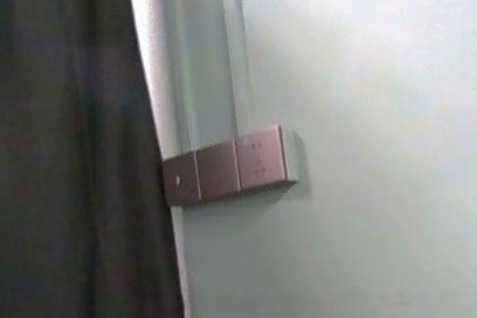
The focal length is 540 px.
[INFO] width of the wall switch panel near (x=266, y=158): 8 centimeters
